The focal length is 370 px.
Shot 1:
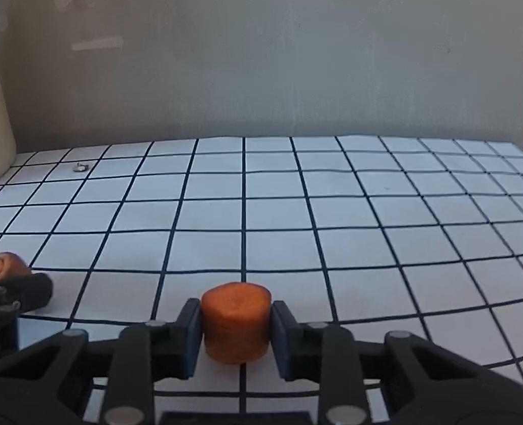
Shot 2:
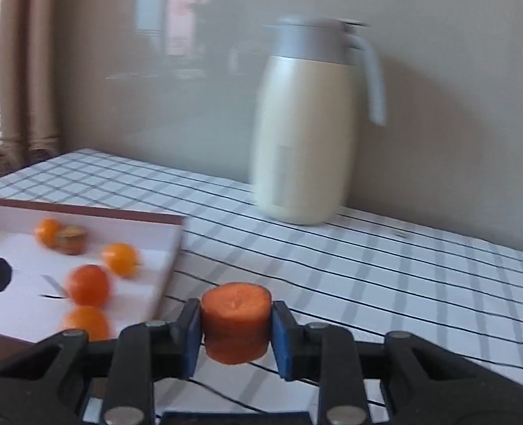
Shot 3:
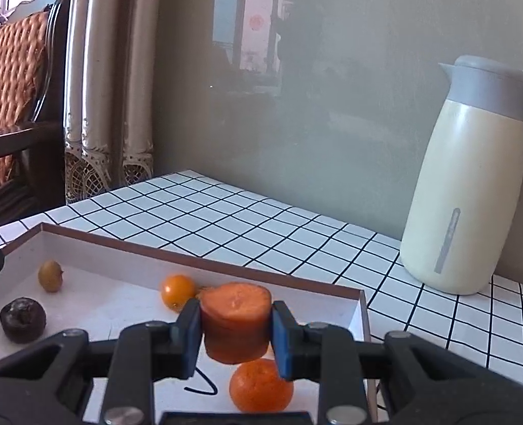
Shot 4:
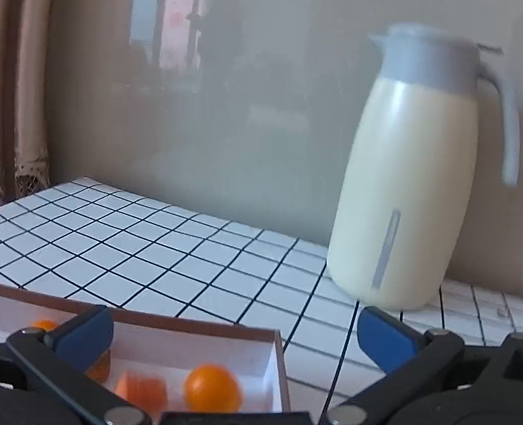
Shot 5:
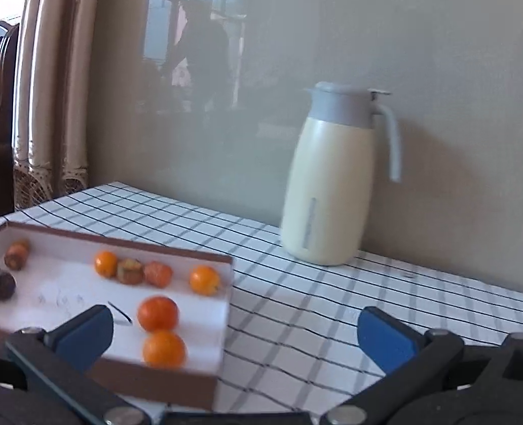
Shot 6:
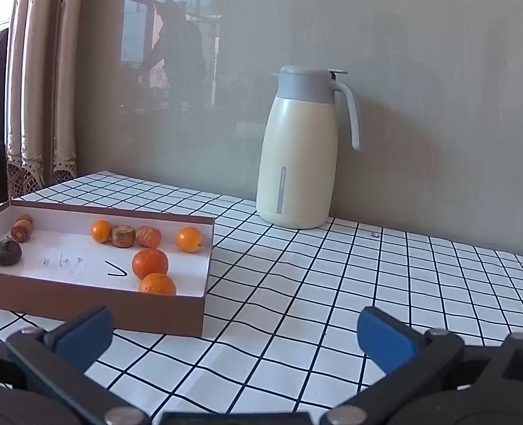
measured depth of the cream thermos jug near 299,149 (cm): 61.2
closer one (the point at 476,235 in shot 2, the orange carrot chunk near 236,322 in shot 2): orange carrot chunk near 236,322 in shot 2
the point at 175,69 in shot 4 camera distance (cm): 51.2
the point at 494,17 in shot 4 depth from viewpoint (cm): 34.6
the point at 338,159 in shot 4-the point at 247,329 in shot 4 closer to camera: point at 247,329 in shot 4
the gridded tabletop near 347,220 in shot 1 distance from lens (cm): 26.4
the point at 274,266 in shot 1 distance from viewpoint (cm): 22.4
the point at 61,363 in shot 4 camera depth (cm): 6.9
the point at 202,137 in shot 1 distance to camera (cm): 40.5
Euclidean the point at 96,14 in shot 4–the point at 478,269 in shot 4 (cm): 69.8
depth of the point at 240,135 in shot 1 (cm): 40.7
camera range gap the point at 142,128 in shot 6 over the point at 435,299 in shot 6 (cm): 39.2
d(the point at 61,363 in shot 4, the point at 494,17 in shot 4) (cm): 50.3
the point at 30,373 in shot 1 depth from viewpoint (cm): 6.9
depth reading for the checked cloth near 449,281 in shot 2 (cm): 41.2
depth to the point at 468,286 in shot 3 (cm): 40.2
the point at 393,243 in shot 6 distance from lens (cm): 63.6
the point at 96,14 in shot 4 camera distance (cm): 53.0
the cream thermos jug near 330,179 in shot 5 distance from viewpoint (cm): 54.3
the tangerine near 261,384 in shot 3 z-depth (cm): 22.6
